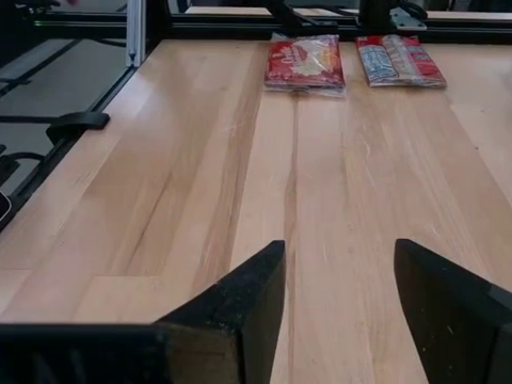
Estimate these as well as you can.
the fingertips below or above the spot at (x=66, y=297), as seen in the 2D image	above
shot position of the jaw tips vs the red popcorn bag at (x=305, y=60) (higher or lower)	lower
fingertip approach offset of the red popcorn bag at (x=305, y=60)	415 mm
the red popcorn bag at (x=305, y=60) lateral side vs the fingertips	left
